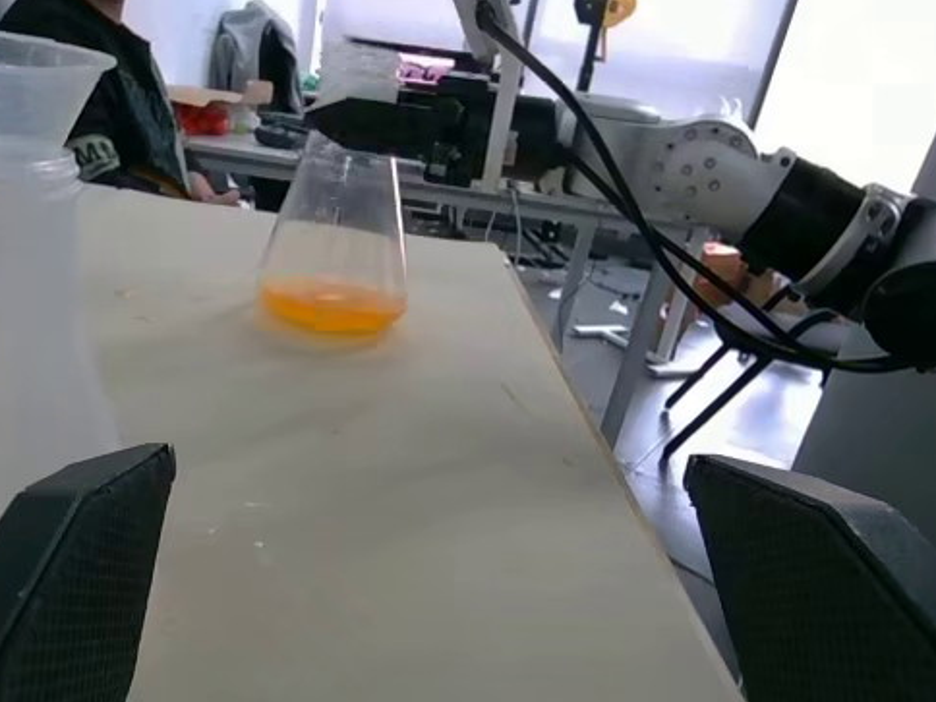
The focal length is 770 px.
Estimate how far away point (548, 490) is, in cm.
34.2
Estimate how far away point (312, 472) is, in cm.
32.4
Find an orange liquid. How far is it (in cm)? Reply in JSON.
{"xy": [323, 306], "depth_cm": 45.7}
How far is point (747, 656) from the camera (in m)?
0.09
